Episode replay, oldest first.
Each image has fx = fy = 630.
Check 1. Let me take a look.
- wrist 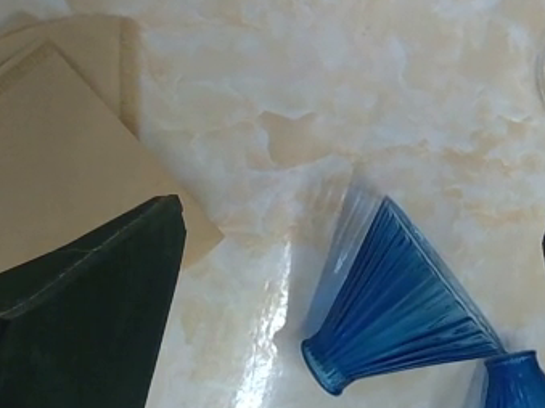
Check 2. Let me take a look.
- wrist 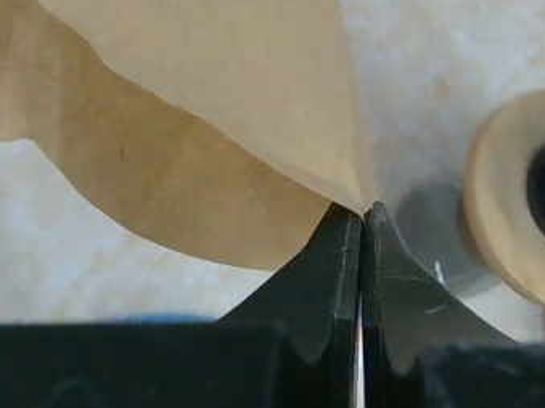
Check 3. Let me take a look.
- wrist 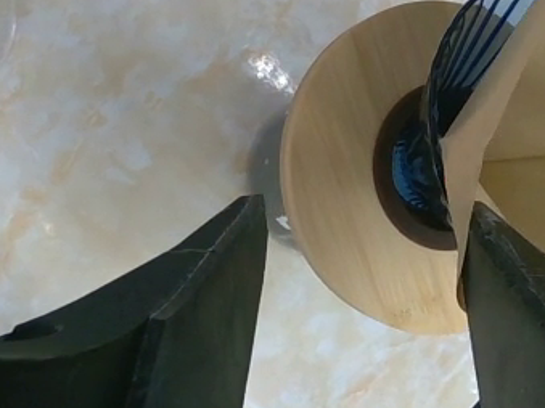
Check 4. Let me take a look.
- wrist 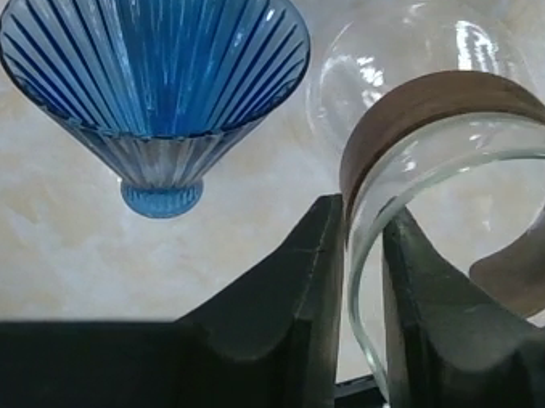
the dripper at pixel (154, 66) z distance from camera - 24.6 cm
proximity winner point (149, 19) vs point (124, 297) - point (149, 19)
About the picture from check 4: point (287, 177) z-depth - 27.6 cm
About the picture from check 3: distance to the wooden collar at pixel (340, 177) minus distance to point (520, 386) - 11.8 cm
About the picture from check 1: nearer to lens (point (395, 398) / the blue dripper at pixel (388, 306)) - the blue dripper at pixel (388, 306)
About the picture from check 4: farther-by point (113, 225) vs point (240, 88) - 5.7 cm
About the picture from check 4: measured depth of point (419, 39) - 24.2 cm
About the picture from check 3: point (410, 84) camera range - 21.4 cm
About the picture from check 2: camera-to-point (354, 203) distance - 13.1 cm
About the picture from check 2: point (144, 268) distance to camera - 39.8 cm
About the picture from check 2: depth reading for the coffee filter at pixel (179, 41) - 12.7 cm
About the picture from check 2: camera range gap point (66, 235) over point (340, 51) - 25.0 cm
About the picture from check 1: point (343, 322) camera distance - 30.7 cm
